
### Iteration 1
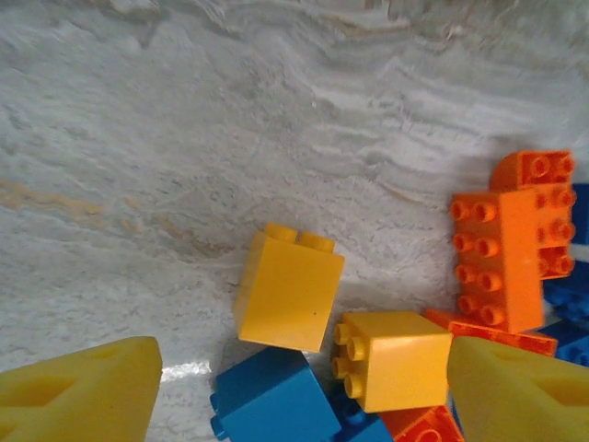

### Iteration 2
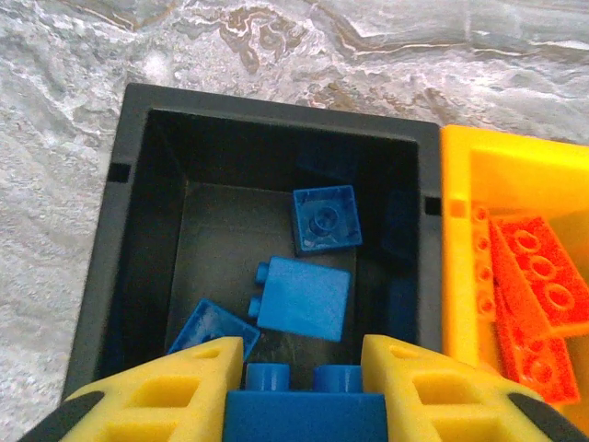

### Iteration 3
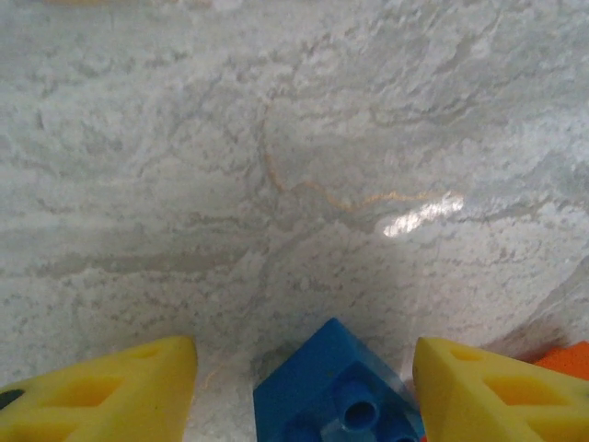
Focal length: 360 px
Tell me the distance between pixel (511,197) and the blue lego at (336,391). 70 mm.
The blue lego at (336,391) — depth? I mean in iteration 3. 80 mm.
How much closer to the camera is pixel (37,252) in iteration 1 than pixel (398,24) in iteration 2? 107 mm.
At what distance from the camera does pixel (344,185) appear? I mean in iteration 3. 90 mm.
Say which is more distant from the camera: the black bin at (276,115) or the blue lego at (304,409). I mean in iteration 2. The black bin.
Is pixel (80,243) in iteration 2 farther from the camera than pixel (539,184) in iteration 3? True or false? True.
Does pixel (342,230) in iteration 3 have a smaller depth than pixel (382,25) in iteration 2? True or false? True.
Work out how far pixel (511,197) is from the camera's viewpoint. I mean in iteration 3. 100 mm.
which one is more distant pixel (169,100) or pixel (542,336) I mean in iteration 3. Pixel (542,336).
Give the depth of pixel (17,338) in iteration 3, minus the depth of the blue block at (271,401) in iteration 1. -49 mm.
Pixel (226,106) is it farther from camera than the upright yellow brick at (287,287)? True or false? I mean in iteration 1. True.
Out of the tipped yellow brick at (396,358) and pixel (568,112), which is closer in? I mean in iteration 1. The tipped yellow brick at (396,358).
